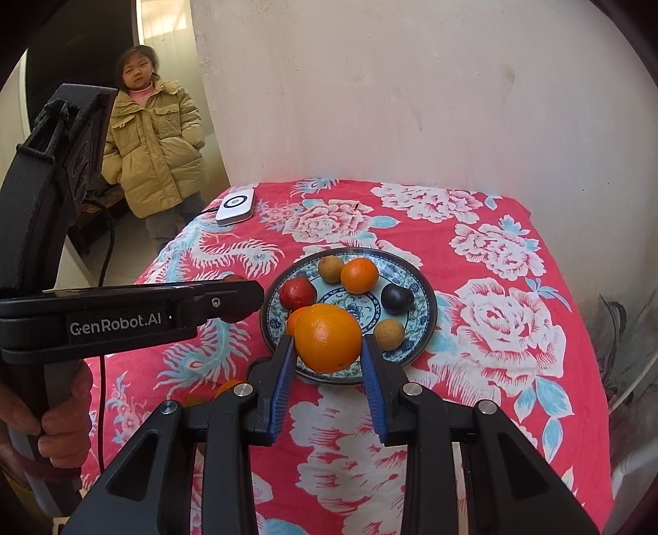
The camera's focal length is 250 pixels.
1. As seen in the photo, which lies farther from the camera: the blue-patterned plate or the yellow coat? Answer in a sentence.
Comparing the blue-patterned plate with the yellow coat, the object at greater depth is the yellow coat.
2. Tell me how wide the orange near <327, 335> is. Tell me briefly.
The breadth of the orange near <327, 335> is about 3.1 cm.
